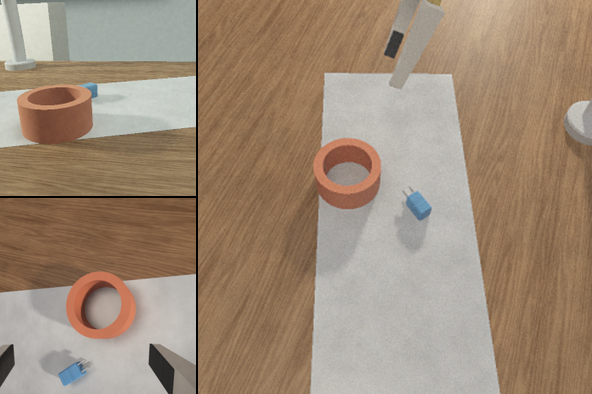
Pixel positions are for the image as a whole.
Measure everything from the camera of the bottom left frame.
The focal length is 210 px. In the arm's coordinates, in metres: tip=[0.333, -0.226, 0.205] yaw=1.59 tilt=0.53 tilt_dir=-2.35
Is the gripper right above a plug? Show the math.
Plug: at (73, 372)
Where the gripper would land: (129, 345)
Gap right in the picture: about -0.087 m
Gap up in the picture: about -0.042 m
Picture right, in the arm's axes = (cos(yaw), sin(yaw)) = (cos(1.59), sin(1.59)) = (-0.019, 1.000)
Picture up, in the arm's axes = (-sin(yaw), cos(yaw)) = (-1.000, -0.019)
Move = gap right * picture right + gap up * picture up = -0.087 * (-0.019, 1.000) + (-0.042) * (-1.000, -0.019) = (0.044, -0.086) m
Goal = tip + move = (0.333, -0.226) + (0.044, -0.086) = (0.377, -0.312) m
Distance to move = sqrt(0.044^2 + (-0.086)^2) = 0.097 m
Lined up (within 0.02 m)? 0.097 >= 0.02, so no
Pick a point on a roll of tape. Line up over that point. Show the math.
Roll of tape: at (81, 298)
Where the gripper would land: (129, 345)
Gap right in the picture: about -0.071 m
Gap up in the picture: about 0.079 m
Picture right, in the arm's axes = (cos(yaw), sin(yaw)) = (cos(1.59), sin(1.59)) = (-0.019, 1.000)
Picture up, in the arm's axes = (-sin(yaw), cos(yaw)) = (-1.000, -0.019)
Move = gap right * picture right + gap up * picture up = -0.071 * (-0.019, 1.000) + 0.079 * (-1.000, -0.019) = (-0.078, -0.073) m
Goal = tip + move = (0.333, -0.226) + (-0.078, -0.073) = (0.255, -0.299) m
Distance to move = sqrt((-0.078)^2 + (-0.073)^2) = 0.107 m
Lined up already (within 0.02 m)? 0.107 >= 0.02, so no
